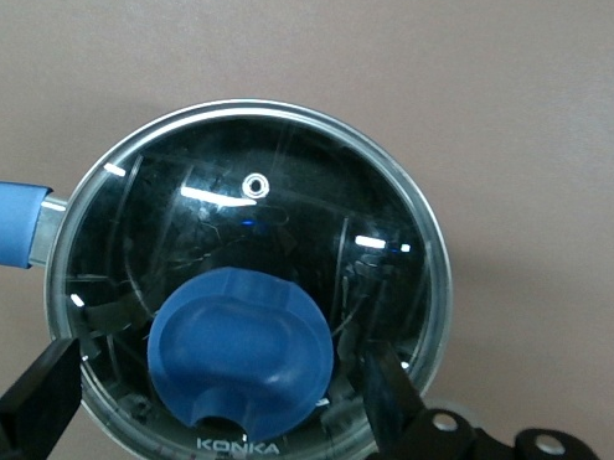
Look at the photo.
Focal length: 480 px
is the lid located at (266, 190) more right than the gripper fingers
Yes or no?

Yes.

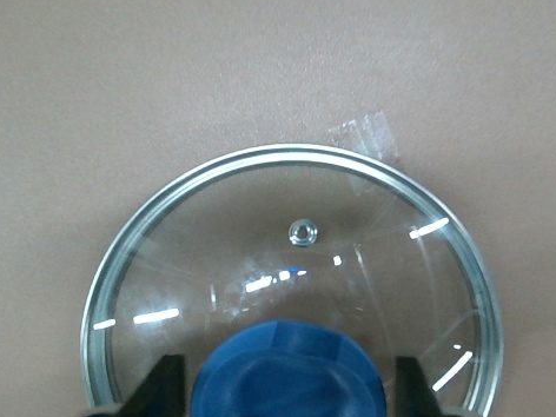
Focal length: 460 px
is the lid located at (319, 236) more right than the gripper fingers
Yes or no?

Yes.

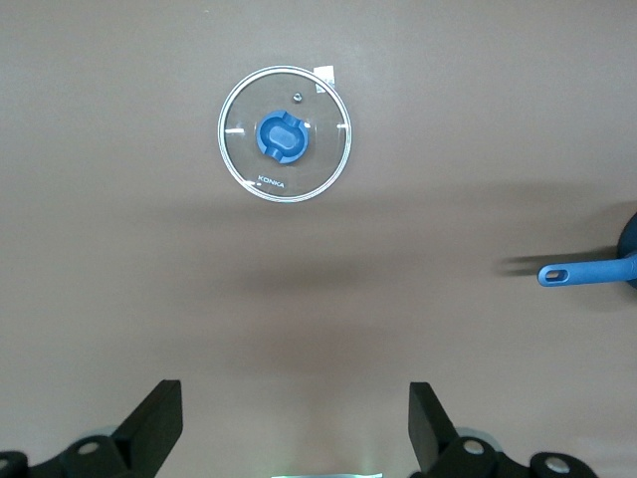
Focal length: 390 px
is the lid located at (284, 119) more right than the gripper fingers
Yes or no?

No.

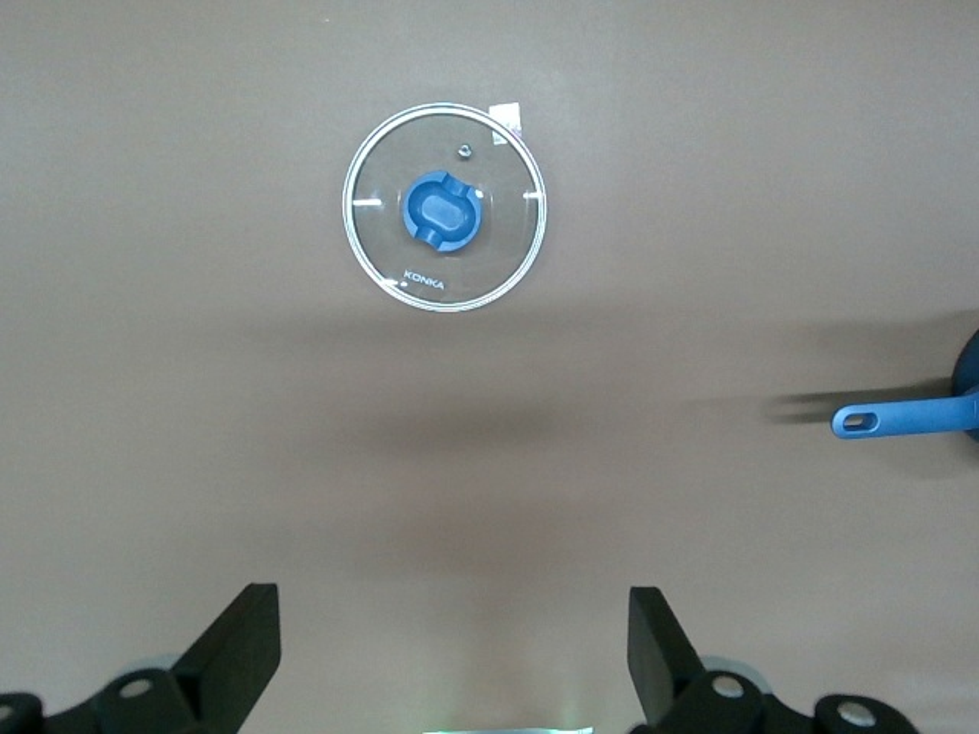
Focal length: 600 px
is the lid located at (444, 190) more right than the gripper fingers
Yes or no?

No.

